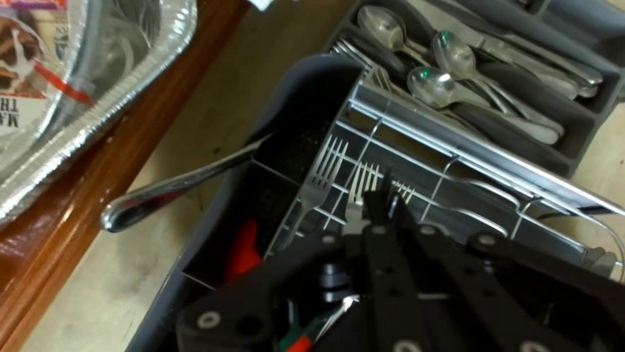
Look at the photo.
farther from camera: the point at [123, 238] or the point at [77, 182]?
the point at [123, 238]

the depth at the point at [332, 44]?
roughly 41.0 cm

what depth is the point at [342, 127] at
roughly 38.1 cm

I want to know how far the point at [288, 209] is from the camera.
roughly 36.5 cm

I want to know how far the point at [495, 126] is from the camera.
roughly 41.3 cm

